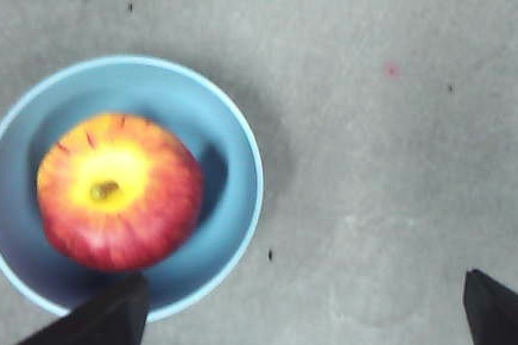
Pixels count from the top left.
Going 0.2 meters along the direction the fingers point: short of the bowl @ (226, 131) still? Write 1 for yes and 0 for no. 0
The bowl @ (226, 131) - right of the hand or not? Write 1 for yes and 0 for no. 0
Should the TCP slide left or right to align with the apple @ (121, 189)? left
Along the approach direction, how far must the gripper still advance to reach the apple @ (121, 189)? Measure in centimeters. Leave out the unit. 10.4
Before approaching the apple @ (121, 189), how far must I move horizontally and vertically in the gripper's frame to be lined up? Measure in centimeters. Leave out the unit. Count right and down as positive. (-7.9, 2.2)
